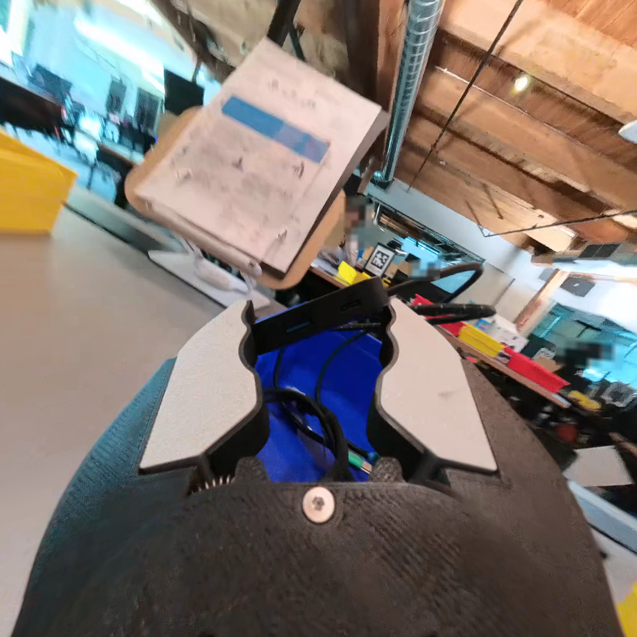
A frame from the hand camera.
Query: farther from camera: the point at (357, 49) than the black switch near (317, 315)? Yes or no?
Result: yes
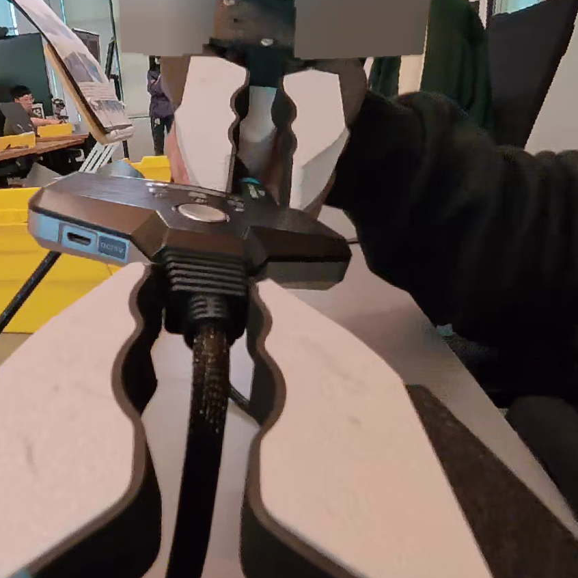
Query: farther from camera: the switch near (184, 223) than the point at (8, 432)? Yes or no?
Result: yes
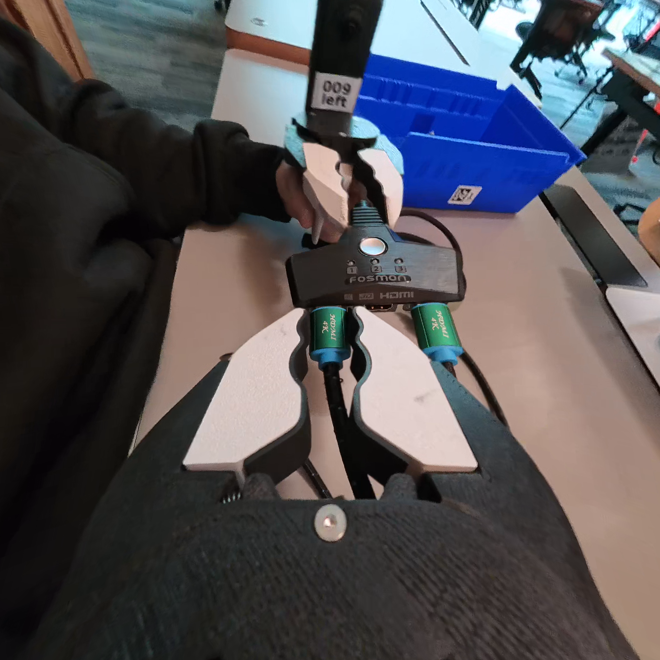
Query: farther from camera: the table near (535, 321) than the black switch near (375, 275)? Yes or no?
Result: yes
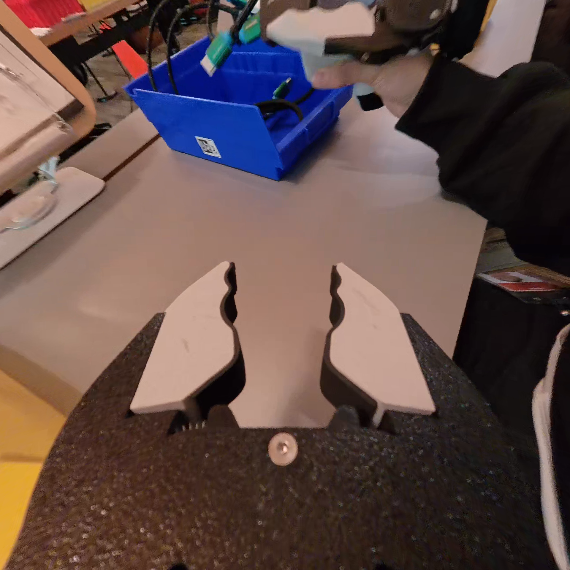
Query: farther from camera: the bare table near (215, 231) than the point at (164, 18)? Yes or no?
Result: no
